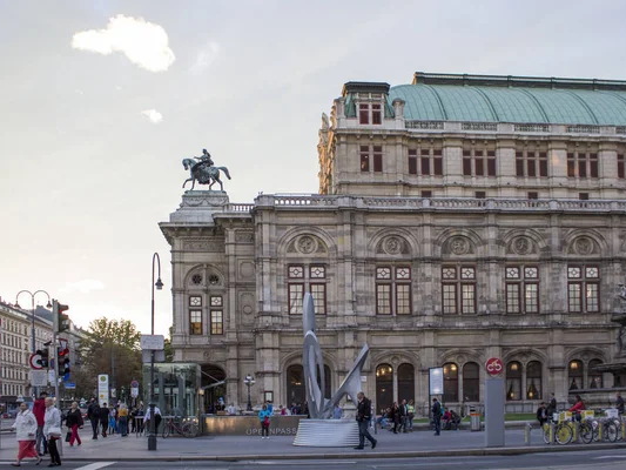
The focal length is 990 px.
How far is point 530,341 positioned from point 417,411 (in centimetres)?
1050

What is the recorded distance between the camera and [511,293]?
77035 millimetres

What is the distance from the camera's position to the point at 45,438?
106 feet

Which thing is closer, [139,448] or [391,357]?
[139,448]

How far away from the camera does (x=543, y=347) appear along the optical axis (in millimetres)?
76593

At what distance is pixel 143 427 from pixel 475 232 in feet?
107

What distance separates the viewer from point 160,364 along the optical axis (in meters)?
54.0

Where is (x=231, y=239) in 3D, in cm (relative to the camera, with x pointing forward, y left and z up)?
(7839, 642, -33)

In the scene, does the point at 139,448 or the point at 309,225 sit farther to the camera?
the point at 309,225

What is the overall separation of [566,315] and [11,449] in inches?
1973

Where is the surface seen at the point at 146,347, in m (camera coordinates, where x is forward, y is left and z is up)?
(39.14, 6.60, -4.44)

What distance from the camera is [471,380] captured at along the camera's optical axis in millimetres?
76041

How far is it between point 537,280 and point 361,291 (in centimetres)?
1419

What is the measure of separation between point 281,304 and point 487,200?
18071 mm

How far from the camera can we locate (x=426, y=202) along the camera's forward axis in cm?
7611

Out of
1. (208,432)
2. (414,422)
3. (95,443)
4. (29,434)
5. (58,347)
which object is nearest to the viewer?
(29,434)

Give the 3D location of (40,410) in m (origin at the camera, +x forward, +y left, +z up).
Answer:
(31.47, 8.66, -5.58)

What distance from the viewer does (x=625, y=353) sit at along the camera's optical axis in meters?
56.6

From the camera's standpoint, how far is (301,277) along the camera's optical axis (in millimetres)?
75064

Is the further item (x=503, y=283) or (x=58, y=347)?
(x=503, y=283)

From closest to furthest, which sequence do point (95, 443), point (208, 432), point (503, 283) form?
point (95, 443), point (208, 432), point (503, 283)

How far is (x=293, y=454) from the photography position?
33.1 metres

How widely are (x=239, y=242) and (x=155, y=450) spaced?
4318 cm
